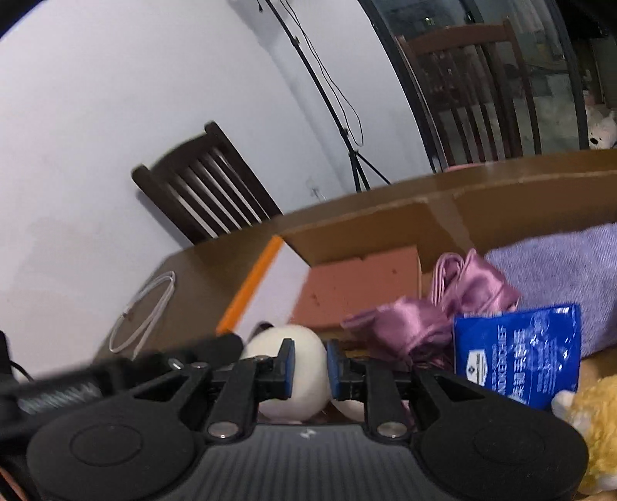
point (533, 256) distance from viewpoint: 0.151 m.
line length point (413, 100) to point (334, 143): 0.564 m.
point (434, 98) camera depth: 0.769 m.
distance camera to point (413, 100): 1.357 m.
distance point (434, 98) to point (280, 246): 0.903 m.
